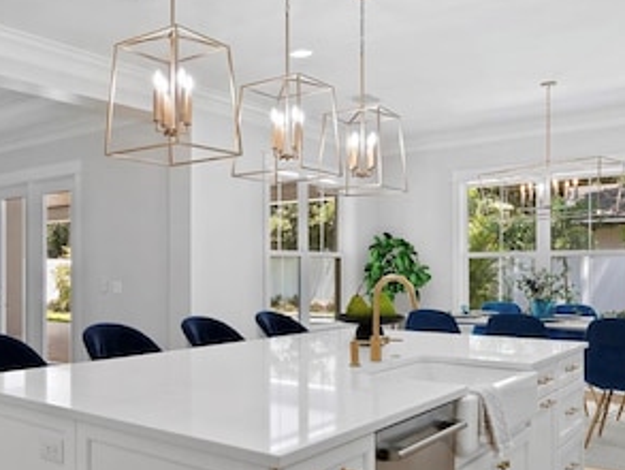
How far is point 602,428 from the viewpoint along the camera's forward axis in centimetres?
514

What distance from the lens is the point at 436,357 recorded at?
3.14 m

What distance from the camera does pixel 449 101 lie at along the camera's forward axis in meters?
6.52

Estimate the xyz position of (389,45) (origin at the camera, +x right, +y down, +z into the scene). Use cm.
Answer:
(49, -127, 484)

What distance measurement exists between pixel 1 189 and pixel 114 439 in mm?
6163

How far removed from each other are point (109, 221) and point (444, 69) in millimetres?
3093

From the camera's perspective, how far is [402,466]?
1913mm

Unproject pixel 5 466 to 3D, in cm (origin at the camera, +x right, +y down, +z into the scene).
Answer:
(-94, 71, 195)

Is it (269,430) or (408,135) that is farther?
(408,135)

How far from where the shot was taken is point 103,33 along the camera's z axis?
4293 millimetres

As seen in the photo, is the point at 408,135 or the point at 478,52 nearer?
the point at 478,52

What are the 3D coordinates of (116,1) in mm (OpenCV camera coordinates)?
(-1114, -1314, 3794)

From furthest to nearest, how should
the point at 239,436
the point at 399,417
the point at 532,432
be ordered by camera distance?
the point at 532,432 > the point at 399,417 > the point at 239,436

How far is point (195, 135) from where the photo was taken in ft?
18.4

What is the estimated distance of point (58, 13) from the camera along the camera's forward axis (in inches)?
155

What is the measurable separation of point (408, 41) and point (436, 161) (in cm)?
327

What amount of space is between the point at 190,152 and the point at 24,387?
3600 millimetres

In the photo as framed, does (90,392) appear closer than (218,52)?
Yes

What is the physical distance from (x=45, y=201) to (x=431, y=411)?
548 centimetres

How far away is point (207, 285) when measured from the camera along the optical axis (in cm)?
567

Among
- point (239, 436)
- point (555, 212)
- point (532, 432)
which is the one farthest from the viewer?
point (555, 212)

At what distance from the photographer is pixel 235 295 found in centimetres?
601

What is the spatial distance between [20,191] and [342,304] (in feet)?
12.3
